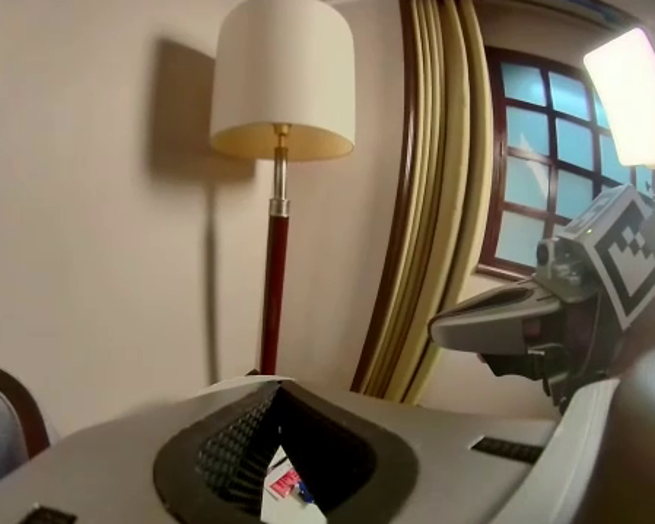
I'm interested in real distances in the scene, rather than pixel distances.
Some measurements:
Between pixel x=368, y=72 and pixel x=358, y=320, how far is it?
In the real scene, pixel x=358, y=320 and pixel x=368, y=72 are separated by 1061mm, point to point.
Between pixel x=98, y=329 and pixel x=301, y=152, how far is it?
In the real scene, pixel x=301, y=152 and pixel x=98, y=329 are separated by 845mm, point to point.
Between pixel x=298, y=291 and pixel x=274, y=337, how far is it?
In the real scene, pixel x=274, y=337 and pixel x=298, y=291 are separated by 336mm, point to point.
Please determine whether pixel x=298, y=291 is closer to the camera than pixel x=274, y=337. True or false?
False.
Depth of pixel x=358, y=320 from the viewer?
Pixel x=358, y=320 appears at a camera distance of 958mm.
